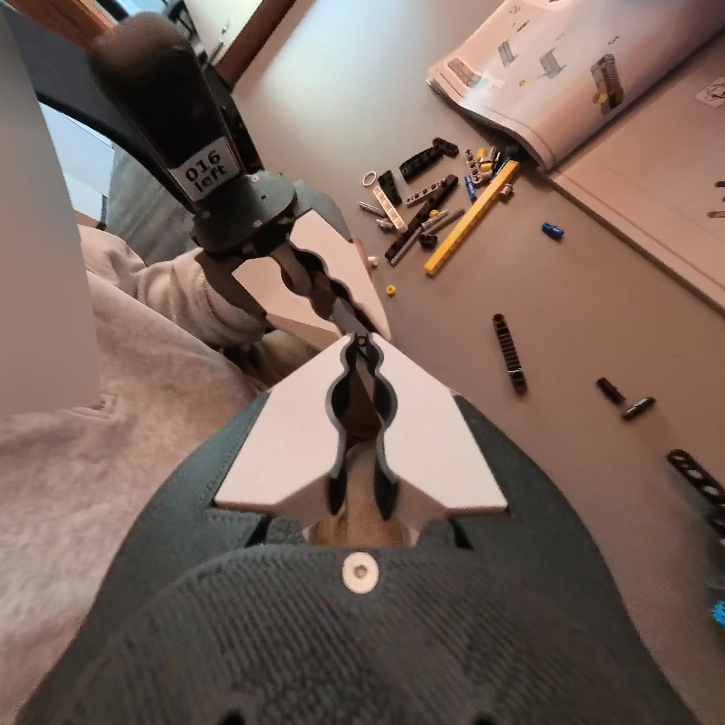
Prompt: Please compare the point at (430, 486) and the point at (144, 268) and say which is nearer to the camera.
Response: point at (430, 486)

Prompt: Please compare the point at (187, 525) and the point at (503, 64) and say which is nearer to the camera.
Response: point at (187, 525)

Prompt: Please compare the point at (478, 26) and the point at (130, 375) and say which is nearer to the camera.
Response: point at (130, 375)

Prompt: how far away is the point at (144, 268) from the point at (187, 525)
Answer in centimetres. Number only.
Response: 36.8

Prompt: What depth would a depth sensor at the camera report for the point at (244, 436), in centimetres? Number only.
Response: 7.9

Prompt: The point at (430, 486) is how far from the point at (244, 436), in centimetres? Number only.
Response: 4.8

Prompt: If you stretched a string from the point at (130, 375) straight to the point at (503, 64), how long would it be, in centimetres? Number only.
Response: 39.2

